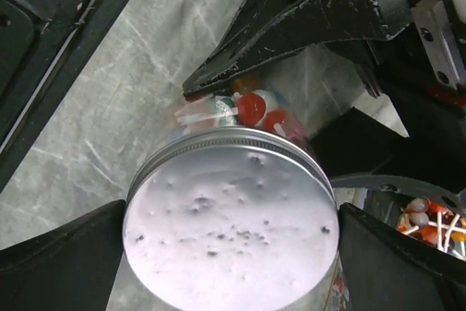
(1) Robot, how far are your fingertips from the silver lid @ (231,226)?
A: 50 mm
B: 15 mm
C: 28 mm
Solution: B
